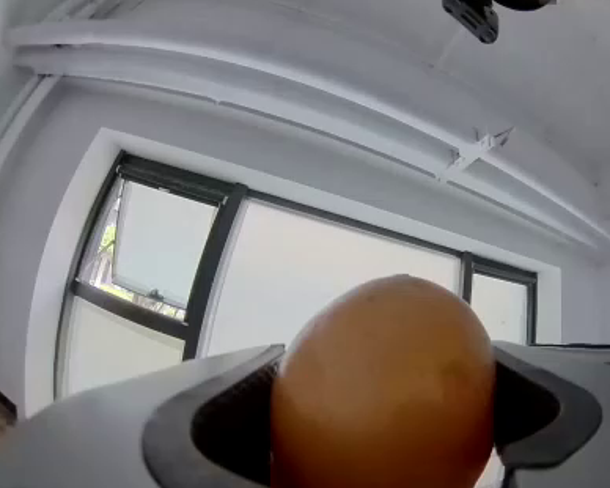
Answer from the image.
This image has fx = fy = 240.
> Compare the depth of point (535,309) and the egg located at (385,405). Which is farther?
Point (535,309)
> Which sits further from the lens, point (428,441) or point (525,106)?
Point (525,106)
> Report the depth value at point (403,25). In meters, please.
1.19 m
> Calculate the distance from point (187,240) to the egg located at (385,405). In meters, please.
1.63 m
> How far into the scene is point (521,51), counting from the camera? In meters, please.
0.88 m
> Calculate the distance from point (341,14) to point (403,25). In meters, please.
0.45 m
